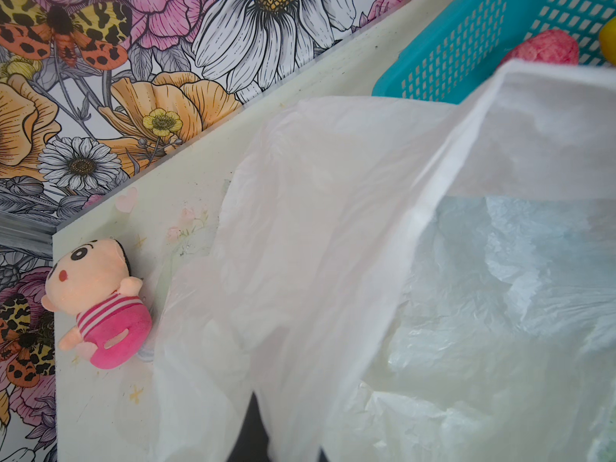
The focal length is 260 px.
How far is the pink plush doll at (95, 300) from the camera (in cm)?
35.1
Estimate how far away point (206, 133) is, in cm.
50.4
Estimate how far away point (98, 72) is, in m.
0.366
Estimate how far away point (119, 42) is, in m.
0.347
